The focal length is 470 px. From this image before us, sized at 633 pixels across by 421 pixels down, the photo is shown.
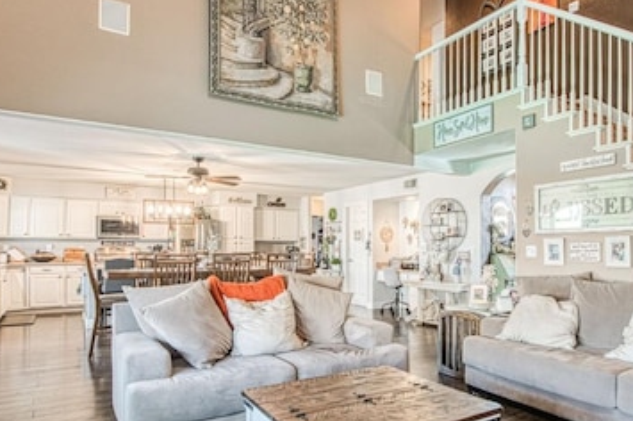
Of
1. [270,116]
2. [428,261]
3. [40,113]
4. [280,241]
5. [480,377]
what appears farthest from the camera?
[280,241]

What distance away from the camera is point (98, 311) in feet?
17.5

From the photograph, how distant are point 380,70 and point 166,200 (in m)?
5.69

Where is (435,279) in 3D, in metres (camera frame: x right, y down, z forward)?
(1.73, 0.99, 6.53)

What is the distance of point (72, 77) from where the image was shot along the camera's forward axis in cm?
421

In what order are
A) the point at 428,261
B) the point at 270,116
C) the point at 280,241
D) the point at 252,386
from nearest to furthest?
the point at 252,386 < the point at 270,116 < the point at 428,261 < the point at 280,241

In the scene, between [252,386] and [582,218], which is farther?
[582,218]

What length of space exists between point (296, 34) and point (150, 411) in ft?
13.1

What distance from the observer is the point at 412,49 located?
19.7 ft

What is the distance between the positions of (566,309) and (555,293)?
31 centimetres

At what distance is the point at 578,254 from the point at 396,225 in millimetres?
5026

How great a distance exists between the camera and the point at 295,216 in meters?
11.3

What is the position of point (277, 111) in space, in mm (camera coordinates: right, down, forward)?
(-367, -1009, 5095)

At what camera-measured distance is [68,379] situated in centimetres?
434

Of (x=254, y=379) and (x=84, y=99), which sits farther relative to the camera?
(x=84, y=99)

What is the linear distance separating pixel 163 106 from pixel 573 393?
159 inches

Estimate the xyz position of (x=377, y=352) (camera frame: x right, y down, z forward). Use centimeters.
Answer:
(45, 103, 333)

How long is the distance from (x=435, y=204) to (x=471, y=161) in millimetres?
945

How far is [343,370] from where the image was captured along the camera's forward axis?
3128mm

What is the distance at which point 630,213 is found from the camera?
3.44 meters

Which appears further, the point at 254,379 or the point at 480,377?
the point at 480,377

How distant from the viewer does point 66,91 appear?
4188 mm

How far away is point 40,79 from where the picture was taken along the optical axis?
13.5ft
